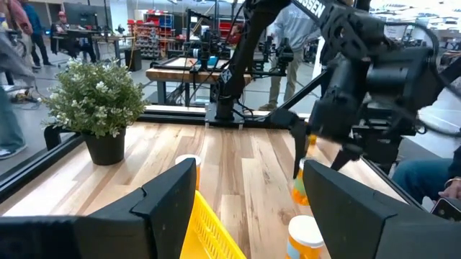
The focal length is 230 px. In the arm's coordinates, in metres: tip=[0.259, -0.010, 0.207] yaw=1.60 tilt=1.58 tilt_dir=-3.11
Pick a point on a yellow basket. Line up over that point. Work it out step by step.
Yellow basket: pixel (209, 241)
Spot straight below the gripper: below the image
Offset right in the image ≈ -0.032 m
Offset up in the image ≈ 0.145 m
Image right, in the arm's axes = (cos(yaw), sin(yaw)) = (cos(1.60), sin(1.60)) = (-0.029, 1.000)
Image up, in the arm's axes = (-sin(yaw), cos(yaw)) = (-1.000, -0.029)
Move = offset right * image right + offset up * image up = -0.032 * (-0.029, 1.000) + 0.145 * (-1.000, -0.029) = (-0.144, -0.036) m
Target = tip + move = (0.259, -0.010) + (-0.144, -0.036) = (0.115, -0.046) m
Length of the move = sqrt((-0.144)^2 + (-0.036)^2) = 0.148 m
Lined up to begin with (within 0.02 m)? 0.148 >= 0.02, so no
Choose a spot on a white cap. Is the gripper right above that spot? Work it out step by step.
White cap: pixel (303, 227)
Spot straight below the gripper: below the image
Offset right in the image ≈ 0.084 m
Offset up in the image ≈ 0.131 m
Image right, in the arm's axes = (cos(yaw), sin(yaw)) = (cos(1.60), sin(1.60)) = (-0.029, 1.000)
Image up, in the arm's axes = (-sin(yaw), cos(yaw)) = (-1.000, -0.029)
Move = offset right * image right + offset up * image up = 0.084 * (-0.029, 1.000) + 0.131 * (-1.000, -0.029) = (-0.133, 0.080) m
Target = tip + move = (0.259, -0.010) + (-0.133, 0.080) = (0.126, 0.070) m
Length of the move = sqrt((-0.133)^2 + 0.080^2) = 0.155 m
Lined up (within 0.02 m)? 0.155 >= 0.02, so no
